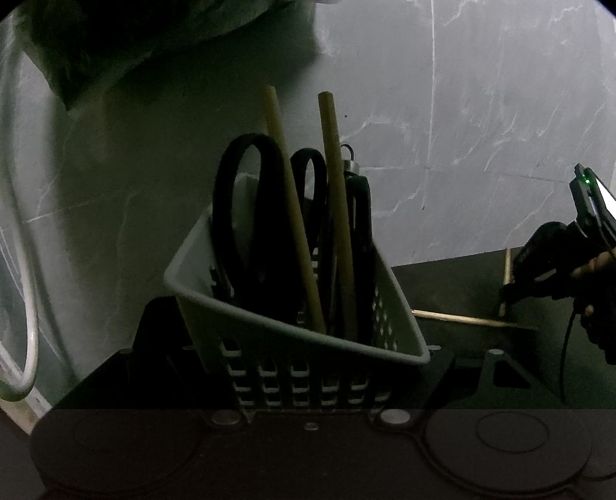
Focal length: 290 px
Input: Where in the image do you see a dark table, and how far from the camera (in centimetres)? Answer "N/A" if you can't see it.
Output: 454,284, 36 cm
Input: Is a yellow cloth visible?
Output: Nope.
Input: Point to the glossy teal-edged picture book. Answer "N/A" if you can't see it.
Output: N/A
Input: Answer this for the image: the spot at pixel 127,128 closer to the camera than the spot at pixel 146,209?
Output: Yep.
